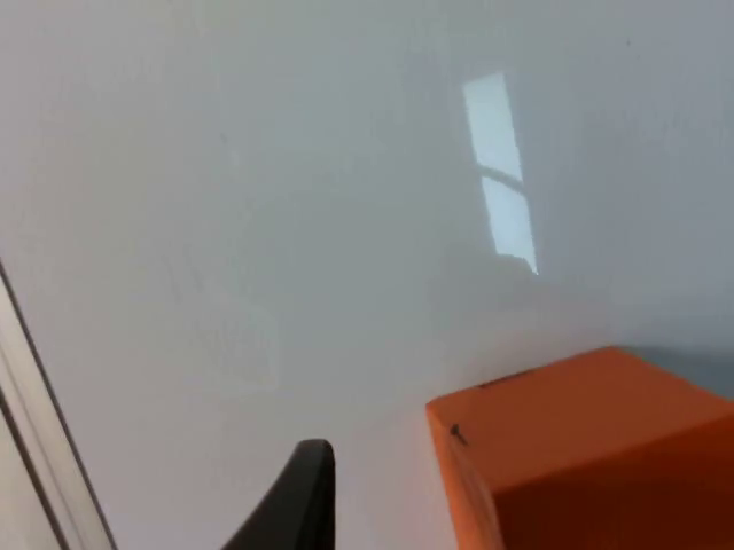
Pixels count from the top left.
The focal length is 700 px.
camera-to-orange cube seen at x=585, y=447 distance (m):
0.132
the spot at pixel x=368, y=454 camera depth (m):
0.174
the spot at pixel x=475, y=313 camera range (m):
0.174
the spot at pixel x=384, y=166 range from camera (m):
0.165
